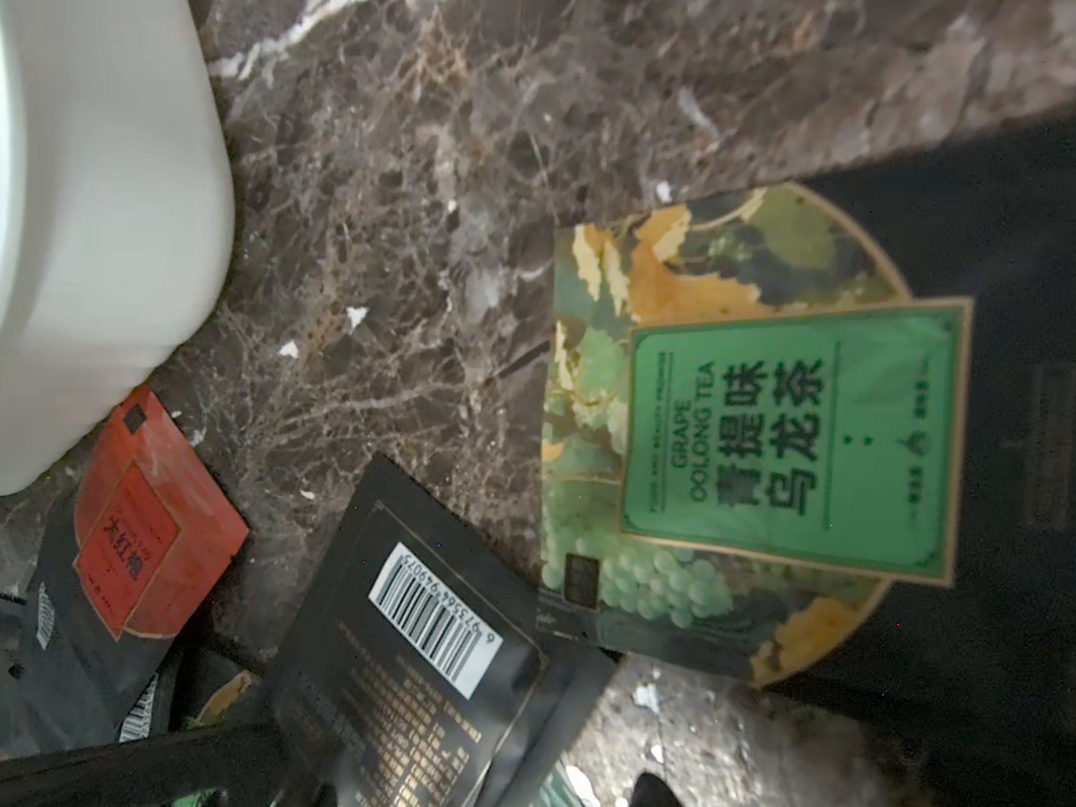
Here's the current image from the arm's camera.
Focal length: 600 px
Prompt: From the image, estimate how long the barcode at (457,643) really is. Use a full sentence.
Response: The actual length of the barcode at (457,643) is close to 0.037m.

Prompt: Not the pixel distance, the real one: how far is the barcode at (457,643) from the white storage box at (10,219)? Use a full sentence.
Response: From the barcode at (457,643) to the white storage box at (10,219) it is 0.131m.

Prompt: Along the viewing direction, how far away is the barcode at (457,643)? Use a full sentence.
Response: By my estimate, the barcode at (457,643) is 0.145m from the camera.

